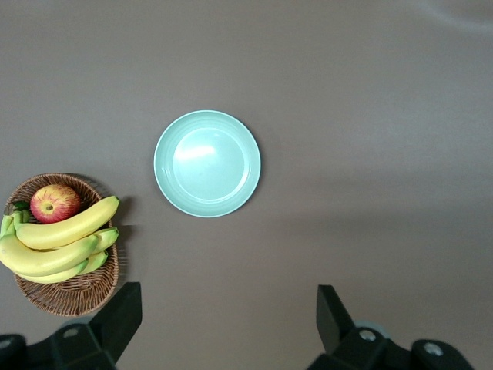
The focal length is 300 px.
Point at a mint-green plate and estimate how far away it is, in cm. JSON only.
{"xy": [206, 163], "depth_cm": 57.1}
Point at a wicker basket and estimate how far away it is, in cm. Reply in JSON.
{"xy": [70, 288], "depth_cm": 59.4}
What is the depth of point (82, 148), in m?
0.57
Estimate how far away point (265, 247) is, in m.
0.59
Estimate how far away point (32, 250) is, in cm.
50.5
